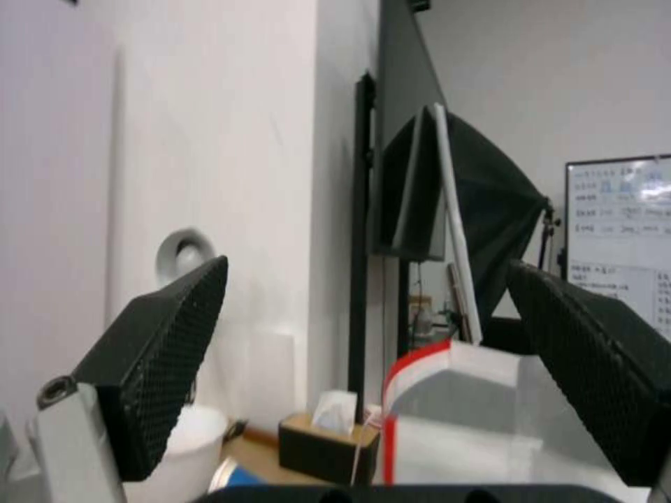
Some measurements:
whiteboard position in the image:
(622, 230)
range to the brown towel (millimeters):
Not in frame.
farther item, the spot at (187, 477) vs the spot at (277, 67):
spot at (277, 67)
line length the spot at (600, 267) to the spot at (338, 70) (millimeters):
1999
